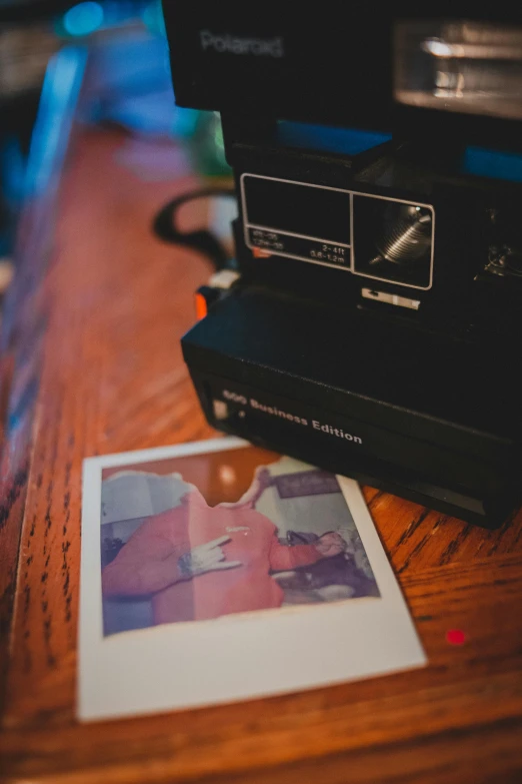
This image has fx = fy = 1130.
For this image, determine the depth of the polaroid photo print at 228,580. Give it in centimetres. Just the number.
31.4
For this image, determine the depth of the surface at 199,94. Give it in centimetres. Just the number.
32.2
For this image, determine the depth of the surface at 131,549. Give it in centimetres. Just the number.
32.5
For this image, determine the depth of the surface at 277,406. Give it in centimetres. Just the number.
33.3
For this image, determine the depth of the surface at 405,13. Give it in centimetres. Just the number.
28.2
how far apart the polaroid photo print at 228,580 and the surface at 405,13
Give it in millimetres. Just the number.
156
